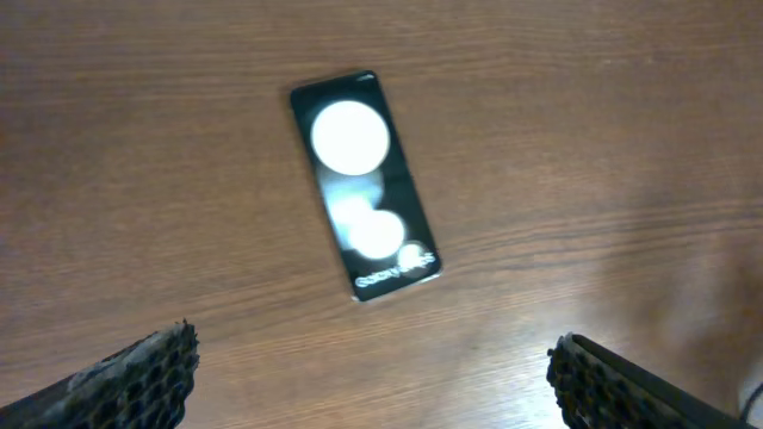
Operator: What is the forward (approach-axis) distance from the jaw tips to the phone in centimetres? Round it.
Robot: 19cm
